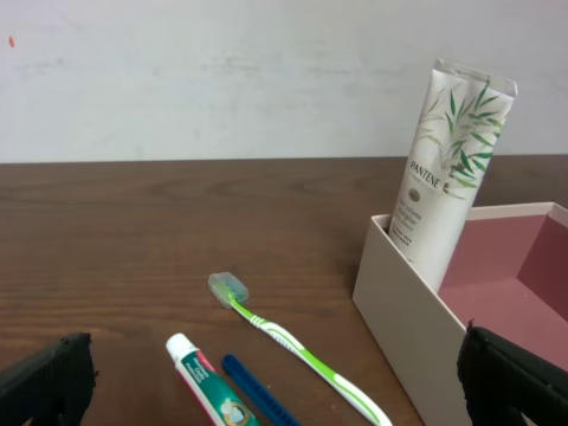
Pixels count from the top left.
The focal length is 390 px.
Q1. In the tool frame, what's the up-or-down component of the offset to the tube seen at (470,95) from the tool axis? Tell me briefly.
A1. Move 36mm up.

Q2. how far do the fingers have to go forward to get to the tube seen at (470,95)
Tell me briefly.
A2. Around 166mm forward.

Q3. How far is the tube seen at (470,95) displaced sideways from the gripper fingers? Tell me briefly.
A3. Around 120mm right.

